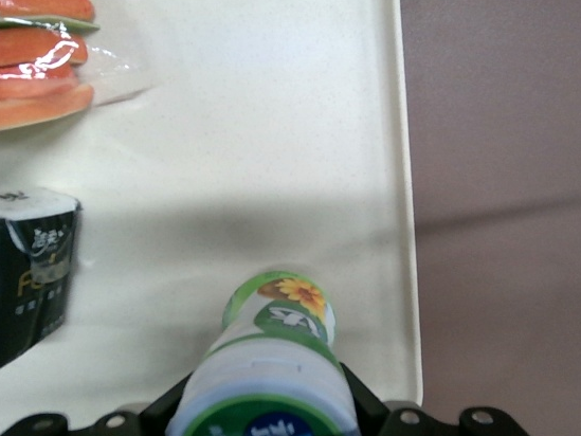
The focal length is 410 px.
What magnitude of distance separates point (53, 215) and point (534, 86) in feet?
0.77

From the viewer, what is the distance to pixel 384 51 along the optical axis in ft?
0.63

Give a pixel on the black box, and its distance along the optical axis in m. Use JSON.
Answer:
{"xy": [13, 280], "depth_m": 0.171}

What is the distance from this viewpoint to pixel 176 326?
22.1 centimetres

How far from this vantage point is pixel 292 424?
0.10m

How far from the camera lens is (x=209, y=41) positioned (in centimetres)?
19.5

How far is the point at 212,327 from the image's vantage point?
0.22 m

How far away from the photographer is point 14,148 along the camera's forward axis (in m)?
0.21

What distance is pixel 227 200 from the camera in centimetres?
20.8

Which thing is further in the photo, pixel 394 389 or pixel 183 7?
pixel 394 389

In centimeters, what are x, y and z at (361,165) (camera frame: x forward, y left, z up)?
(20.2, -3.5, 2.6)

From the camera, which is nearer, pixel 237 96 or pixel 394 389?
pixel 237 96

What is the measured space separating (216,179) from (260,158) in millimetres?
25

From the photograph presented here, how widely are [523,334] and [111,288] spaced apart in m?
0.23

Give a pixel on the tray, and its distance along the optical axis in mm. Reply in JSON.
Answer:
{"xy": [277, 137], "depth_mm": 201}

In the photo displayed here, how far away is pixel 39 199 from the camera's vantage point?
0.19 meters

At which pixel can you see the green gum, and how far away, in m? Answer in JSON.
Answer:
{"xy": [273, 384], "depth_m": 0.097}

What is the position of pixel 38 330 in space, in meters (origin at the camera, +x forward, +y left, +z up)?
(0.198, 0.122, -0.055)

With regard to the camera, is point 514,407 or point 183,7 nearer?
point 183,7

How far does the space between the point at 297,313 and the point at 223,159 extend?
95 mm
